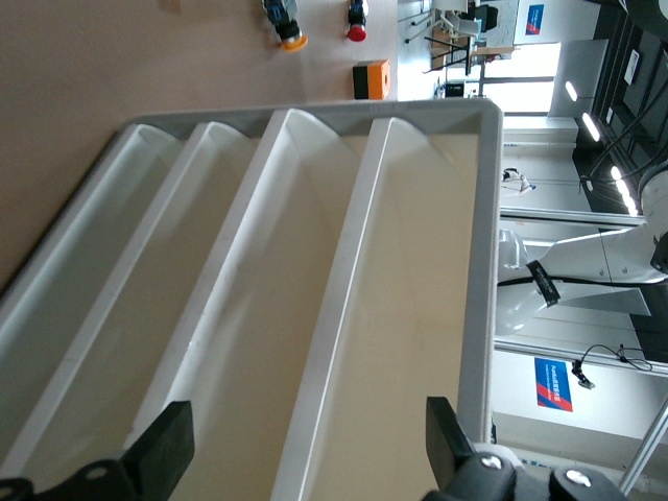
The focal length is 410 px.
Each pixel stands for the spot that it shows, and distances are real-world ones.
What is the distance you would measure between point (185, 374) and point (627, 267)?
688mm

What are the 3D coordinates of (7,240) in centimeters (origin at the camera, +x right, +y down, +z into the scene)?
(-21.0, -0.9, 25.6)

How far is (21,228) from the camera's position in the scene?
0.864 feet

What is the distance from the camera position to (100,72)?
1.010 feet

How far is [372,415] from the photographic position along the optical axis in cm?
21.2

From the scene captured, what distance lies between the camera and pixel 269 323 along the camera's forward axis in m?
0.242

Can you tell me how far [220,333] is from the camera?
0.219m

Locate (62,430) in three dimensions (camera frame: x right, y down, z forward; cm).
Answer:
(-14.3, 9.2, 20.9)

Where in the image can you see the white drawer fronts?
[313, 313]

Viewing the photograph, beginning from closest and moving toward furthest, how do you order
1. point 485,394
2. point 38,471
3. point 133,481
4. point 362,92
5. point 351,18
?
point 133,481, point 485,394, point 38,471, point 351,18, point 362,92

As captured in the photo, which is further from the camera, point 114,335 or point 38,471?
point 114,335

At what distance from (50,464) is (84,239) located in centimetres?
14.7

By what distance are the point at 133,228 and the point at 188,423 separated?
0.666 feet

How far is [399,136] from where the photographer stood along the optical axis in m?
0.259

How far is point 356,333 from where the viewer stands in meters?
0.201

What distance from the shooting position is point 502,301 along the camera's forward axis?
2.489 ft

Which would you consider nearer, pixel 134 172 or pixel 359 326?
pixel 359 326

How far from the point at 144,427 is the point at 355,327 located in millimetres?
107
